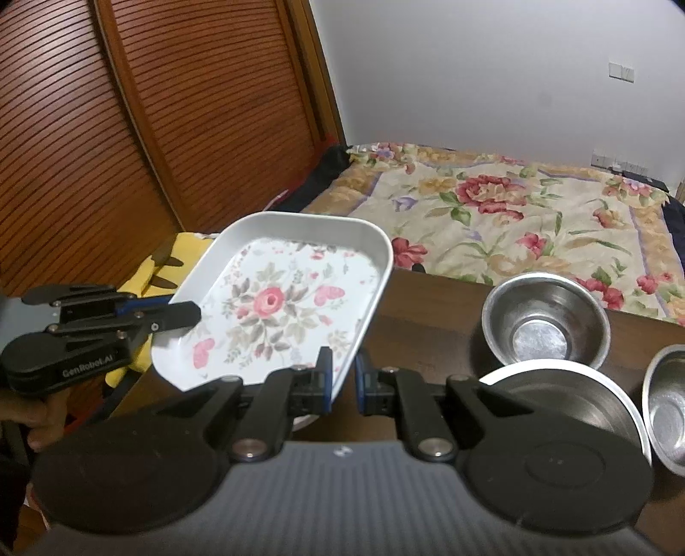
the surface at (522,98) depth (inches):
53.6
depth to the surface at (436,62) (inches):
57.6
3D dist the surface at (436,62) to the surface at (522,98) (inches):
21.3
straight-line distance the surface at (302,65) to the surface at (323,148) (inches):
14.5
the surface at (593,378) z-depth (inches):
6.5
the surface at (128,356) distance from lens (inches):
5.7
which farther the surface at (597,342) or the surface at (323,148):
surface at (323,148)
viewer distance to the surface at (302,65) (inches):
39.5
